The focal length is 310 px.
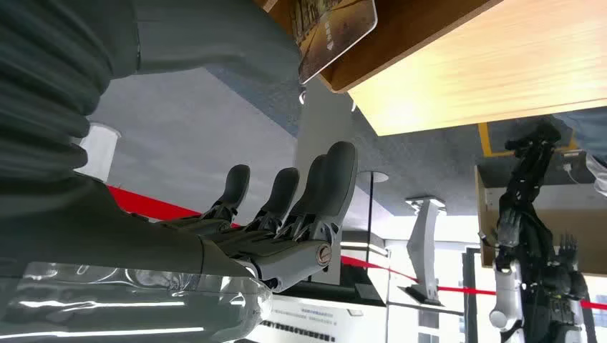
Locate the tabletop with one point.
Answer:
(494, 65)

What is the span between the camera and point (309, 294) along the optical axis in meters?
0.942

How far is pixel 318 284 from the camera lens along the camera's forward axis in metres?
0.987

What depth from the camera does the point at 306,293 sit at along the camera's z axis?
3.106 feet

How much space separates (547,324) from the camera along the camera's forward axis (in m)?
1.408

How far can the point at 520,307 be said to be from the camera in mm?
1354
